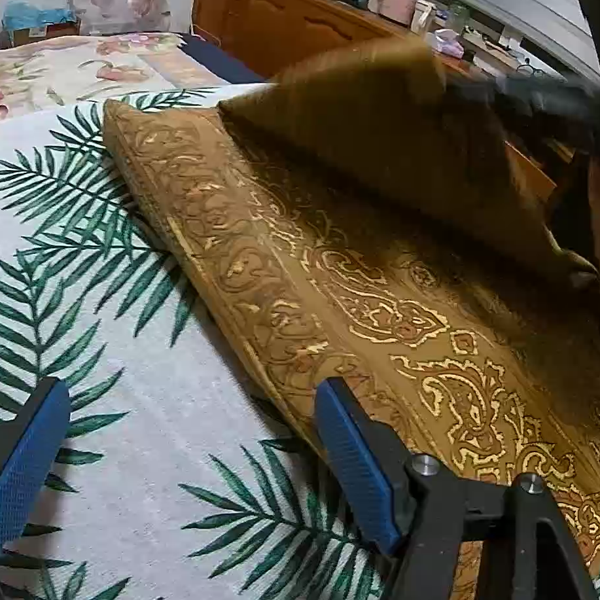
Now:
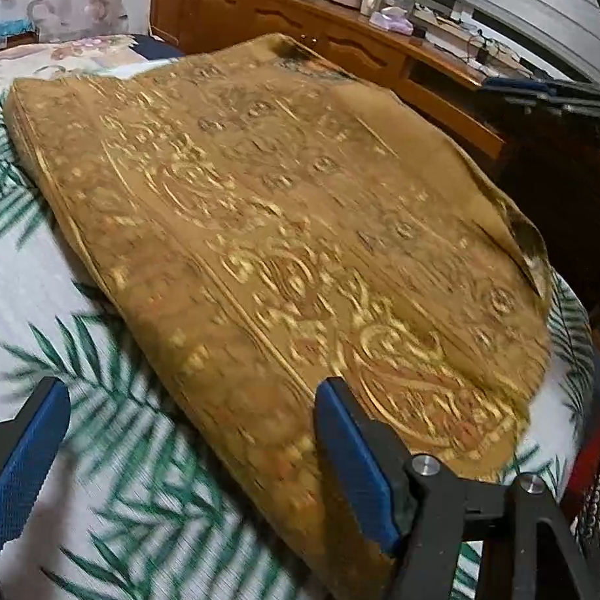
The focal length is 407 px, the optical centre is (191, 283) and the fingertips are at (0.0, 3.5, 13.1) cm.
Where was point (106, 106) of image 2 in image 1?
[227, 152]
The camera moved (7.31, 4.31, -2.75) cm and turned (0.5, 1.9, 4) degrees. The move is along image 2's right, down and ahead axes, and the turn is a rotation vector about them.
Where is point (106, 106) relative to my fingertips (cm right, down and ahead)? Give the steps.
Match in image 1: (227, 152)
Lens distortion: too large to triangulate
Estimated depth ≈ 23.9 cm
Right of the camera ≈ -5.5 cm
Down from the camera ≈ -11.4 cm
Offset = (right, down, depth) − fingertips = (-5.5, -11.4, 23.9) − (0.0, 3.5, 13.1) = (-5.5, -14.9, 10.8) cm
Would closing now pinch that exact spot? no
